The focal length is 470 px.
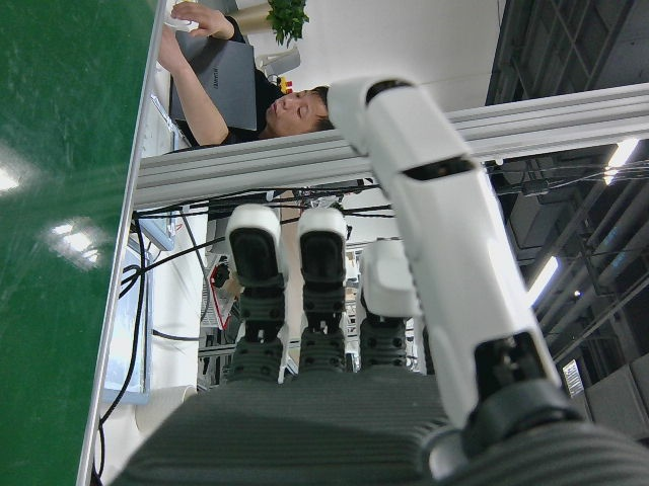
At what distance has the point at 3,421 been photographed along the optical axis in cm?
23.2

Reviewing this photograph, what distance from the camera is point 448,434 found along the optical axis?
0.084 m

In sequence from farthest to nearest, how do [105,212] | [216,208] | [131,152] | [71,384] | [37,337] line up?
[216,208]
[131,152]
[105,212]
[71,384]
[37,337]

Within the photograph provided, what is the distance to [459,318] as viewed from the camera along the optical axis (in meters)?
0.085

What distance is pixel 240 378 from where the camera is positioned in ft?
0.578

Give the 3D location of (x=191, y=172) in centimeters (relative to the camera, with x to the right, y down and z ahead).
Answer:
(-16.7, -9.1, 58.3)

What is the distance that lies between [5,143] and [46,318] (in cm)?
10.0

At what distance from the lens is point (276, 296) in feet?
0.642

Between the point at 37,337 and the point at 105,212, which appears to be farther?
the point at 105,212

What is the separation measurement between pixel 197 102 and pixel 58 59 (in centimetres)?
81.0

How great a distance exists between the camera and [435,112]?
3.88 inches

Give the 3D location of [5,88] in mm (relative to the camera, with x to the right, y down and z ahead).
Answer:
(-176, -87, 257)

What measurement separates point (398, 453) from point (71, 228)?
0.963ft

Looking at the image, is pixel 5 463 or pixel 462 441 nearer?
pixel 462 441

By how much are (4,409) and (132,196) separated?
0.215 meters

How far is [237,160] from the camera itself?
1.903ft

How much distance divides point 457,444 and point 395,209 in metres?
0.046

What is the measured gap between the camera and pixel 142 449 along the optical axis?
0.360 ft

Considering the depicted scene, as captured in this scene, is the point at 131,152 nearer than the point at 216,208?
Yes

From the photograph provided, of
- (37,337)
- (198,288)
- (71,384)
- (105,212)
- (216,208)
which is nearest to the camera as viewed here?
(37,337)

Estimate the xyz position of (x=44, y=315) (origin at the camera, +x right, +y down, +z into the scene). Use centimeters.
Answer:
(-16.3, 4.0, 27.1)

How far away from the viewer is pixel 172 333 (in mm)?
1094

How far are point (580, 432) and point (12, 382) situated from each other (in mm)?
266
